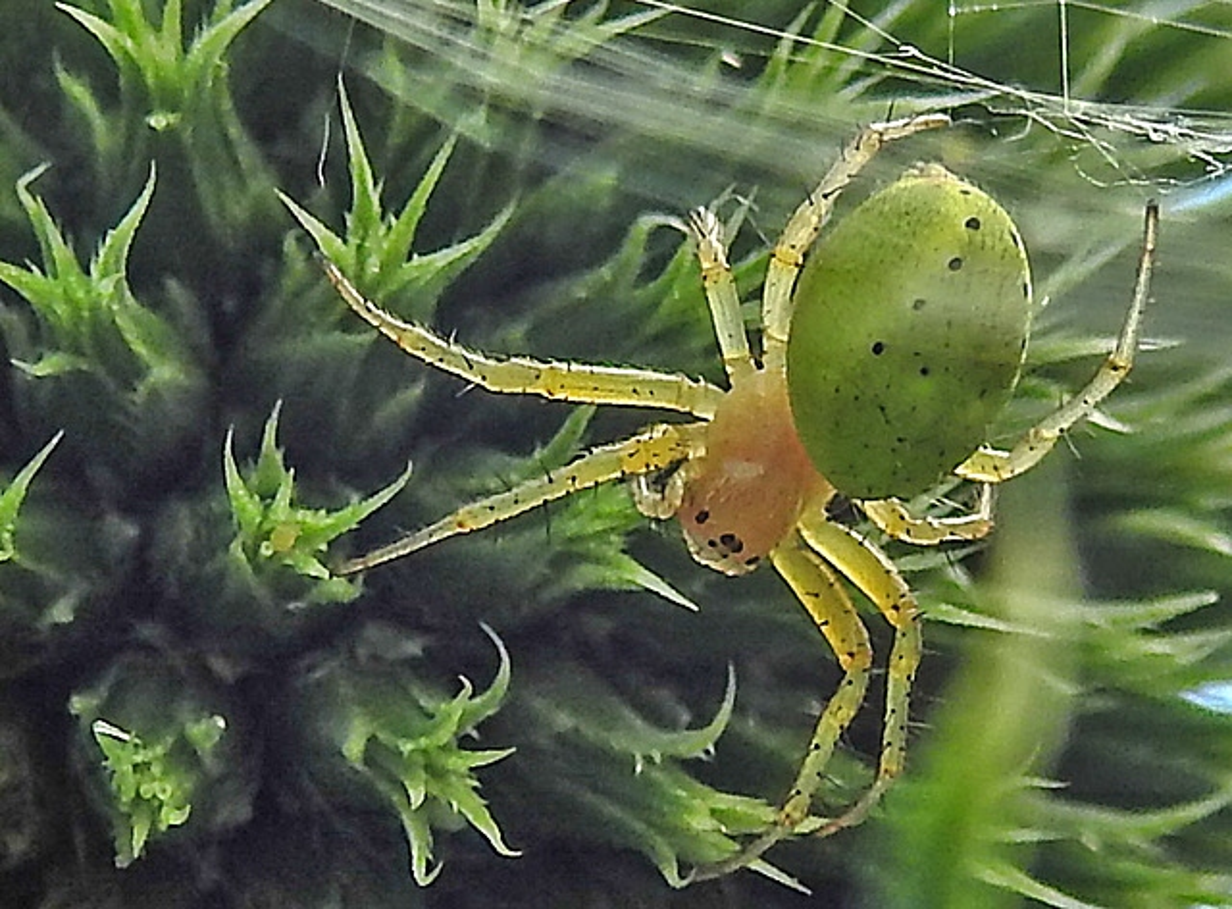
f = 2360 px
<question>Can you tell how far the spider at column 815, row 420 is from the camera?
[1] 0.06 m
[2] 0.11 m
[3] 0.04 m</question>
<answer>3</answer>
